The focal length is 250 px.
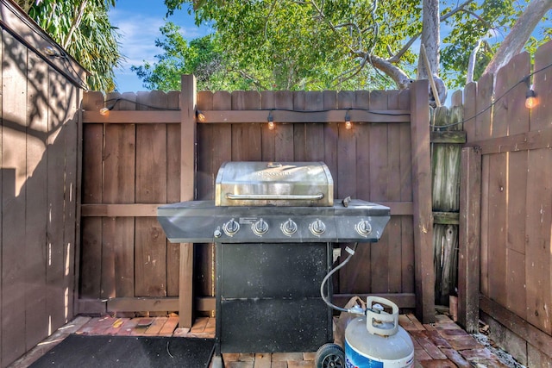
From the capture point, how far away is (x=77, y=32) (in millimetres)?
4125

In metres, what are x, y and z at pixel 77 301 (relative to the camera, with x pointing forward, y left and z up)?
(2.12, 1.71, -1.01)

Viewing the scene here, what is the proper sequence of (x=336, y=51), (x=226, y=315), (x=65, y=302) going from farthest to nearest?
(x=336, y=51) > (x=65, y=302) > (x=226, y=315)

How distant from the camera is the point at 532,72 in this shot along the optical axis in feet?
5.13

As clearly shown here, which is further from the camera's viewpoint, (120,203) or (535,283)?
(120,203)

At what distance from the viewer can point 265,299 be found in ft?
4.89

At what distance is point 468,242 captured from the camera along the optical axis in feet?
6.59

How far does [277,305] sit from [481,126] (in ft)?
6.97

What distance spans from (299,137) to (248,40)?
3.15 meters

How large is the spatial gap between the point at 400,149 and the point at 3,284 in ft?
10.0

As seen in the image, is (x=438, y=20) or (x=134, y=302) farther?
(x=438, y=20)

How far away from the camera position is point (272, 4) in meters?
4.07

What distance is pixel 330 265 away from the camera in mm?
1493

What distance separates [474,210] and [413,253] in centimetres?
60

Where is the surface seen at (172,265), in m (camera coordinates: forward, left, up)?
(2.20, 0.93, -0.72)

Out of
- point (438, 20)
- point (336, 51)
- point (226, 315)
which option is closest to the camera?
point (226, 315)

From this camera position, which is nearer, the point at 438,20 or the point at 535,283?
the point at 535,283

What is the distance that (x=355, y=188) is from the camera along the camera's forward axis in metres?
2.23

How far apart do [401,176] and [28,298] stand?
9.89 ft

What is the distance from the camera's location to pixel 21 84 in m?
1.66

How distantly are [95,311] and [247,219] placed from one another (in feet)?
6.04

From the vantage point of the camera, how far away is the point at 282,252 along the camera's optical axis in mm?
1490

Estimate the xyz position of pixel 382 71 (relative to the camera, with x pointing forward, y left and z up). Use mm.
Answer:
(4477, -1935, 2053)
